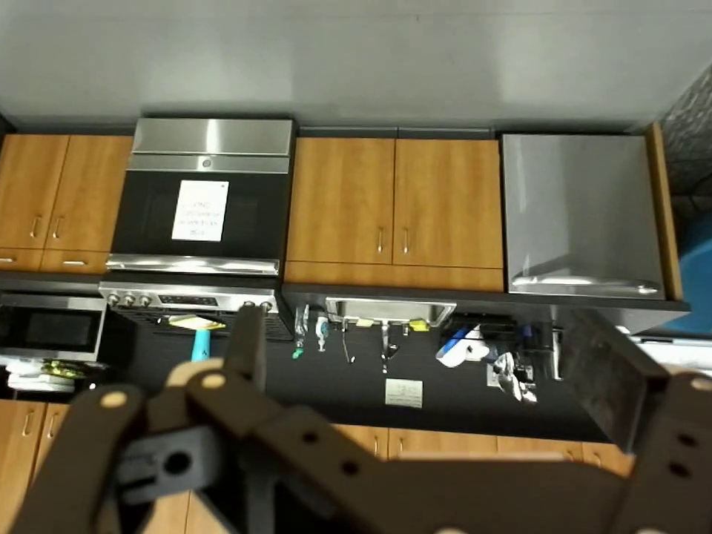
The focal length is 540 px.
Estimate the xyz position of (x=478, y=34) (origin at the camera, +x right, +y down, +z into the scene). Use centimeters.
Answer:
(41.8, -80.0, 190.6)

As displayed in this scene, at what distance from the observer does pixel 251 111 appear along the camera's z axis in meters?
2.32

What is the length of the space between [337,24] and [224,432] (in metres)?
1.94

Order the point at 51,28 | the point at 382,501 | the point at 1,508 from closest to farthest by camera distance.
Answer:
the point at 382,501 < the point at 51,28 < the point at 1,508

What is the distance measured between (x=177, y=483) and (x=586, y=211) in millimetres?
2428

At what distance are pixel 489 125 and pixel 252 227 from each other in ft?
3.67

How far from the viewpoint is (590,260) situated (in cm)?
223.7

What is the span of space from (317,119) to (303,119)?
6.1 cm

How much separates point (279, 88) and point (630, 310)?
162.1 centimetres

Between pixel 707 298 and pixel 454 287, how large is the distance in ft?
3.89

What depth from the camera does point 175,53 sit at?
1.97 meters

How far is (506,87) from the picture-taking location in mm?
2174

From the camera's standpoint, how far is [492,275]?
2224 millimetres

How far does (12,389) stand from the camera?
240.9 centimetres

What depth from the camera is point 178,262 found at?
7.047 feet

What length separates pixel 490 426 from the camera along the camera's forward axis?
2590 millimetres

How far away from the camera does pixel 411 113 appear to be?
2327 mm

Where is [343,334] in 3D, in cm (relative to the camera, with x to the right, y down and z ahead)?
(-6.5, 33.9, 275.1)

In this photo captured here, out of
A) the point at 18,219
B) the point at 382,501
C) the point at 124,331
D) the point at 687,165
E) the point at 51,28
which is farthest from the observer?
the point at 687,165

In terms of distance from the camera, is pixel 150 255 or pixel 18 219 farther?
pixel 18 219

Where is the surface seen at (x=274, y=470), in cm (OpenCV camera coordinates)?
(-1.3, 3.3, 8.7)

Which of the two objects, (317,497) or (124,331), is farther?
(124,331)

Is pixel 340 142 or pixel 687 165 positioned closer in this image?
pixel 340 142
